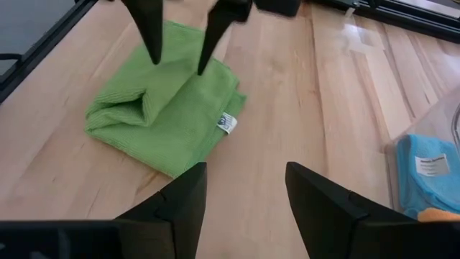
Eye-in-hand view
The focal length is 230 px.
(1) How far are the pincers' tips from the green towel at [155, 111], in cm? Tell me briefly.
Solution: 13.9 cm.
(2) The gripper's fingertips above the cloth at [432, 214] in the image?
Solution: Yes.
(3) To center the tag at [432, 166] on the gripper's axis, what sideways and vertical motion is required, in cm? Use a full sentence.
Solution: It's 20.5 cm to the right and 6.5 cm down in the gripper's frame.
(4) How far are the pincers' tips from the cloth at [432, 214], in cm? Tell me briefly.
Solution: 19.5 cm.
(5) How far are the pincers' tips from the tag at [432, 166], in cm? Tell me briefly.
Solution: 24.7 cm.
